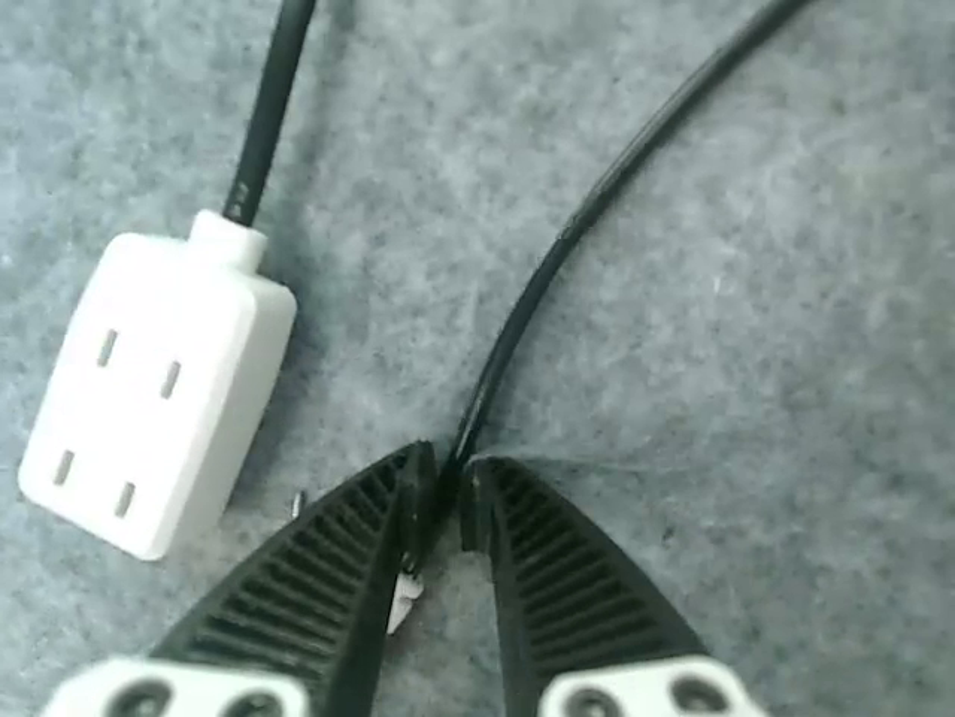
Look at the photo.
Estimate the distance from the camera to the white plug seen at (176, 335). Report lengths in m. -> 0.107 meters
Please tell me how long the white plug seen at (176, 335) is. Report lengths in m. -> 0.056 meters
